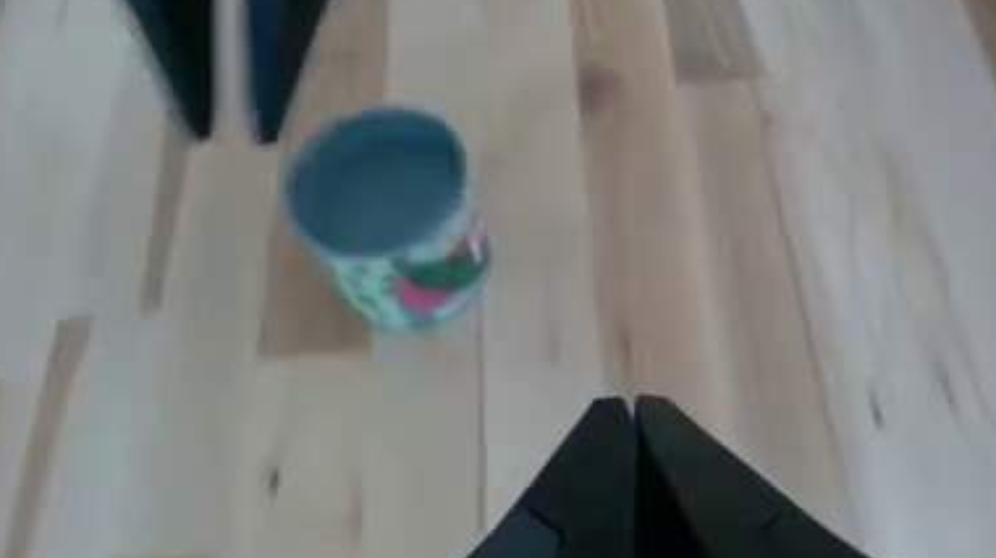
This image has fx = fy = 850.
At full length, the green-dotted can measures close to 0.082 m.
The true width of the green-dotted can is 0.056 m.
The green-dotted can is at a depth of 0.291 m.
